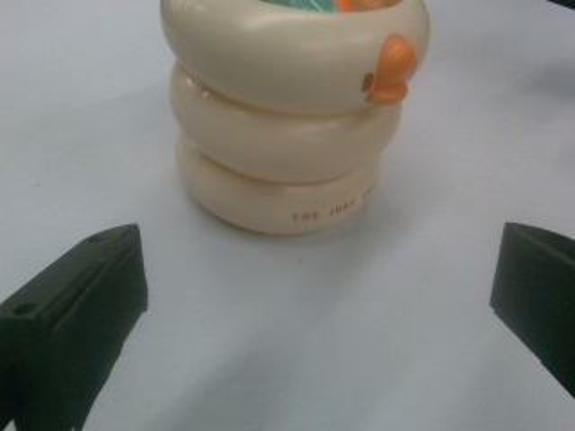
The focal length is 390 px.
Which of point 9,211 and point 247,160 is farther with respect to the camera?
point 9,211

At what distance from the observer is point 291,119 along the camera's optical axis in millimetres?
136

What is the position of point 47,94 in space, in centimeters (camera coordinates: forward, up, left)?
(24.0, 7.6, 15.0)

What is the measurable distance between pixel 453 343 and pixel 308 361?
6.1 centimetres

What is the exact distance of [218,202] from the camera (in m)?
0.169

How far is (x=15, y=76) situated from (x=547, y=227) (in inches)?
13.20

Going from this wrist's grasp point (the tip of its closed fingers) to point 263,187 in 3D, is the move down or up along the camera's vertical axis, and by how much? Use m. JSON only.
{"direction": "up", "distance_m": 0.019}

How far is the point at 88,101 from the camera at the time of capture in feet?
0.789

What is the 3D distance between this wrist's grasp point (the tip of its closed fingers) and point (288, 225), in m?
0.055

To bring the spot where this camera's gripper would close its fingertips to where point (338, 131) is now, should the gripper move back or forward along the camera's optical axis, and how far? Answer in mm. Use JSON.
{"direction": "forward", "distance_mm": 29}

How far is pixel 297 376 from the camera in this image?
5.65 inches

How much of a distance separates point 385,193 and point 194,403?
0.142 meters

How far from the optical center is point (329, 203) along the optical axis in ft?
0.551

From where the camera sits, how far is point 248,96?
12.9cm

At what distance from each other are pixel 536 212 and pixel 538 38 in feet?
0.939

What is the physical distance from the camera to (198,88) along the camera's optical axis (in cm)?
14.3

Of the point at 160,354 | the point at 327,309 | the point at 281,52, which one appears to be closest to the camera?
the point at 281,52

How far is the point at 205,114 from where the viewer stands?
144 millimetres

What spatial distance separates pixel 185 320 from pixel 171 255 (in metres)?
0.032

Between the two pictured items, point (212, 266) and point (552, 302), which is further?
point (212, 266)

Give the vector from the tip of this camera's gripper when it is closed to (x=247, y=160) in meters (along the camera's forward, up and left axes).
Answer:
(0.033, 0.028, 0.023)

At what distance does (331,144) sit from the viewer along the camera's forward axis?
0.472 ft

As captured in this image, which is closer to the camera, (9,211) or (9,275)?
(9,275)

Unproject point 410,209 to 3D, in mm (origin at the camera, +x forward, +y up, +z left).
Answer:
(210, 3, -66)

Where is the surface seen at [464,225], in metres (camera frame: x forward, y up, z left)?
(0.207, -0.005, -0.093)

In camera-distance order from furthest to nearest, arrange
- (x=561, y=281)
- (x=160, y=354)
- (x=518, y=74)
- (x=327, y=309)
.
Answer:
(x=518, y=74) → (x=327, y=309) → (x=160, y=354) → (x=561, y=281)

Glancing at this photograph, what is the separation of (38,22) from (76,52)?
6.1cm
